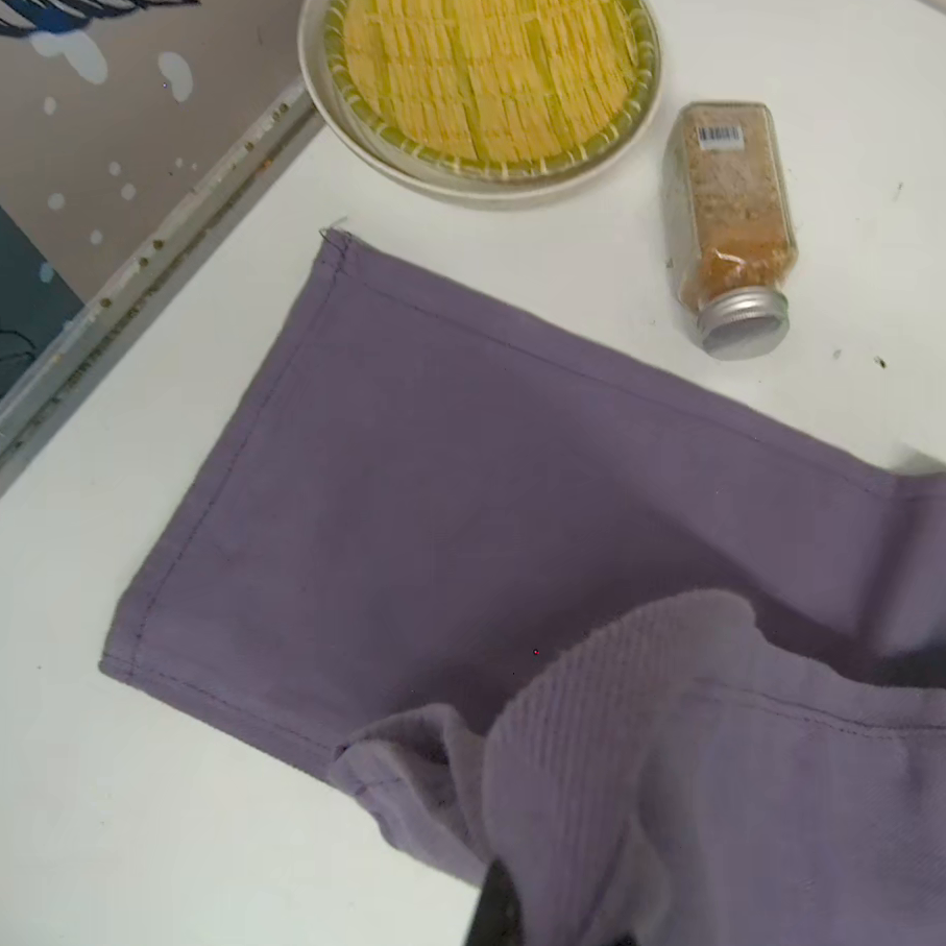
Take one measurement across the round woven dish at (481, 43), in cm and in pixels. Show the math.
True size ≈ 19.3 cm
Edge pixels: (300, 55), (658, 55)
Size in the image = 658 − 300 = 358 px
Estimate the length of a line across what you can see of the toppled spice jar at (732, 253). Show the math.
True size ≈ 12.0 cm
Edge pixels: (719, 101), (741, 358)
Size in the image = √((741 − 719)² + (358 − 101)²) = 258 px
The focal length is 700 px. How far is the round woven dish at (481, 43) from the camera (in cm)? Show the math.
Depth = focal length × true size ÷ size in the image = 700 × 19.3 ÷ 358 = 37.7 cm
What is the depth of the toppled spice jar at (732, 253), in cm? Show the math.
Depth = focal length × true size ÷ size in the image = 700 × 12.0 ÷ 258 = 32.6 cm
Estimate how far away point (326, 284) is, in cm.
35.3
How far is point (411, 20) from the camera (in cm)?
39.6
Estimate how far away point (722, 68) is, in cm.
42.9
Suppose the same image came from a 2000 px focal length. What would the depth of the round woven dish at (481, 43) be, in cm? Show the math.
Depth = focal length × true size ÷ size in the image = 2000 × 19.3 ÷ 358 = 107.8 cm
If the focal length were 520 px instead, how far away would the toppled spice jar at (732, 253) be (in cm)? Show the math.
Depth = focal length × true size ÷ size in the image = 520 × 12.0 ÷ 258 = 24.2 cm
